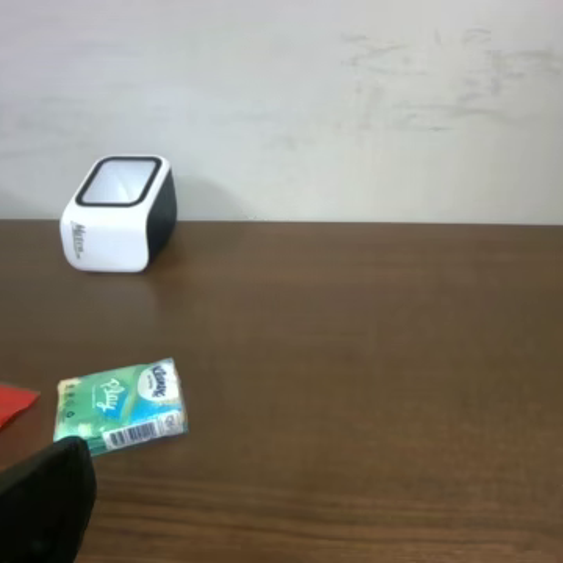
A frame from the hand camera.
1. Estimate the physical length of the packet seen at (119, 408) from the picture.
Estimated 74 mm.
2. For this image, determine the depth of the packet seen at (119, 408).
Around 312 mm.
